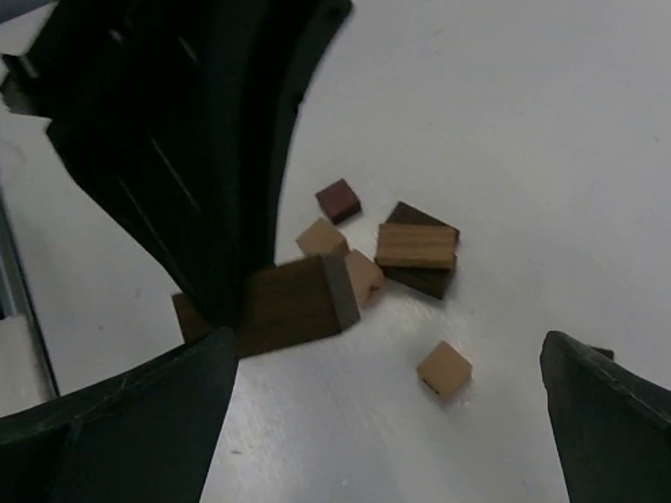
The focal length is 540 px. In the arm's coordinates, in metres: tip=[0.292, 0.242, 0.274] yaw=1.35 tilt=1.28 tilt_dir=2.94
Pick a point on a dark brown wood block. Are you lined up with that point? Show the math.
Dark brown wood block: pixel (430, 281)
Spot straight below the gripper: (425, 442)
Error right in the picture ≈ 0.005 m
Error up in the picture ≈ 0.117 m
Picture right, in the arm's axes = (cos(yaw), sin(yaw)) = (cos(1.35), sin(1.35)) = (0.219, 0.976)
Picture up, in the arm's axes = (-sin(yaw), cos(yaw)) = (-0.976, 0.219)
Move = error right × picture right + error up × picture up = 0.005 × (0.219, 0.976) + 0.117 × (-0.976, 0.219) = (-0.113, 0.031) m
New position = tip + move = (0.292, 0.242) + (-0.113, 0.031) = (0.179, 0.273) m
Length of the move = √((-0.113)² + 0.031²) = 0.117 m
Lined up (within 0.02 m)? 0.117 ≥ 0.02, so no
